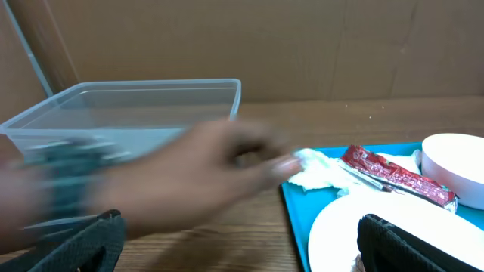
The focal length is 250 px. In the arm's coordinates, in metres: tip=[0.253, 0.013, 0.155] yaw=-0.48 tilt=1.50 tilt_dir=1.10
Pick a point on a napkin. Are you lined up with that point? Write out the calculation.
Napkin: pixel (318, 168)
Going straight down, the gripper lands: below the picture
Offset right in the picture ≈ 0.100 m
Offset up in the picture ≈ 0.212 m
Picture right, in the arm's axes = (cos(yaw), sin(yaw)) = (cos(-0.48), sin(-0.48)) = (0.887, -0.462)
Picture up, in the arm's axes = (-sin(yaw), cos(yaw)) = (0.462, 0.887)
Move = offset right × picture right + offset up × picture up = 0.100 × (0.887, -0.462) + 0.212 × (0.462, 0.887) = (0.187, 0.142) m
Target = tip + move = (0.253, 0.013) + (0.187, 0.142) = (0.440, 0.155) m
Length of the move = √(0.187² + 0.142²) = 0.235 m
Lined up (within 0.02 m)? 0.235 ≥ 0.02, so no
